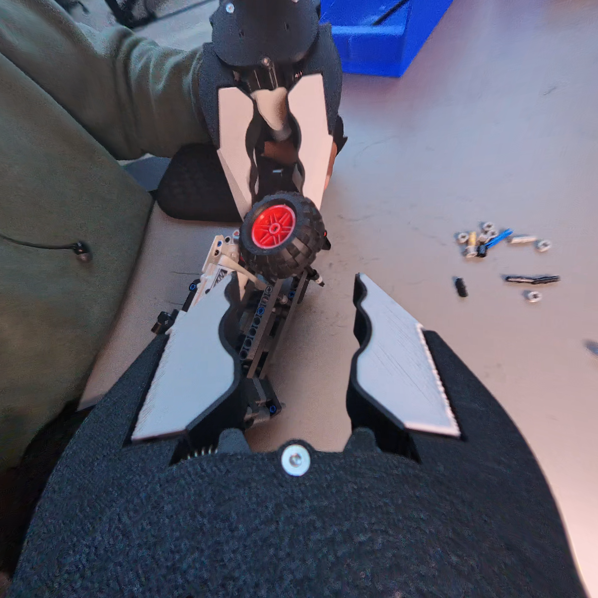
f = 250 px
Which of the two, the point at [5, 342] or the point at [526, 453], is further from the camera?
point at [5, 342]
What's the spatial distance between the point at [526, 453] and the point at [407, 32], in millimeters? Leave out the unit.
376
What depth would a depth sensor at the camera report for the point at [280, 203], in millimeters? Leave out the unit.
151
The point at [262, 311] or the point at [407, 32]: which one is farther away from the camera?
point at [407, 32]
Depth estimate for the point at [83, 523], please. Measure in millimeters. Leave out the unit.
46
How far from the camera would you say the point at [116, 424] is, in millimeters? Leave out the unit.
62
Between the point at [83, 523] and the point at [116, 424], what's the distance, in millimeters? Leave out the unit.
20
